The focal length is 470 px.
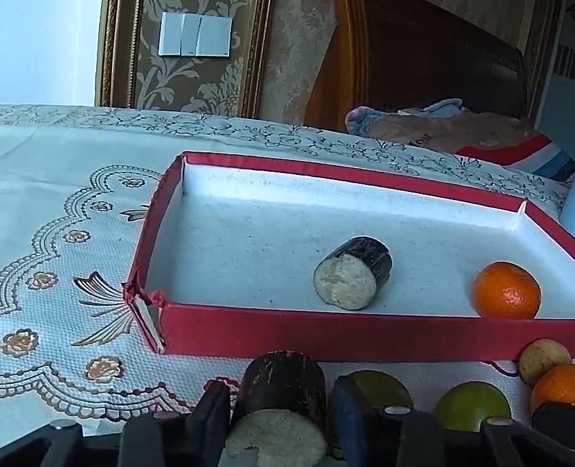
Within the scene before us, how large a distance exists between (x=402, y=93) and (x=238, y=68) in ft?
1.940

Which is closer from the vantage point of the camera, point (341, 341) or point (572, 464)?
point (572, 464)

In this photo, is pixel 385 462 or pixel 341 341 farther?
pixel 341 341

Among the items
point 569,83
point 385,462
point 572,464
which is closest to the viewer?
point 572,464

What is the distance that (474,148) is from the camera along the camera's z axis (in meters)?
1.172

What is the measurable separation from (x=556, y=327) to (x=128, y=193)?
30.5 centimetres

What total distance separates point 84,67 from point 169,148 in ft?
1.520

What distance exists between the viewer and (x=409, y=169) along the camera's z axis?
21.04 inches

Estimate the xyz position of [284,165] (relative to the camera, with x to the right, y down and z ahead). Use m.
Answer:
(-0.003, -0.052, 0.357)

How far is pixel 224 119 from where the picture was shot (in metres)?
0.603

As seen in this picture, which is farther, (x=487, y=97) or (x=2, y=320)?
(x=487, y=97)

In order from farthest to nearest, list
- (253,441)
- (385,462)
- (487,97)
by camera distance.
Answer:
(487,97) > (253,441) > (385,462)

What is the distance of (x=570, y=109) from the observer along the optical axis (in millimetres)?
3047

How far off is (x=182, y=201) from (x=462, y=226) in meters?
0.232

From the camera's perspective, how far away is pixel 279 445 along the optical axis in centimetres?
13.2

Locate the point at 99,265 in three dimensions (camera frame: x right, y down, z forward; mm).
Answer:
(-107, 17, 253)

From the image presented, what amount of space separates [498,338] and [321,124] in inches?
43.23

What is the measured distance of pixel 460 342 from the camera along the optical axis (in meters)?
0.212

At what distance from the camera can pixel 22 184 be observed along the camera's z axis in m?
0.336

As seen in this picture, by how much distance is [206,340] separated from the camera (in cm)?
19.0

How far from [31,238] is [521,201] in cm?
40.1

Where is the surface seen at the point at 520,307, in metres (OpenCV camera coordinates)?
(0.132, 0.039, 0.241)

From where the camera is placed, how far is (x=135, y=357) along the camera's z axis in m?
0.191
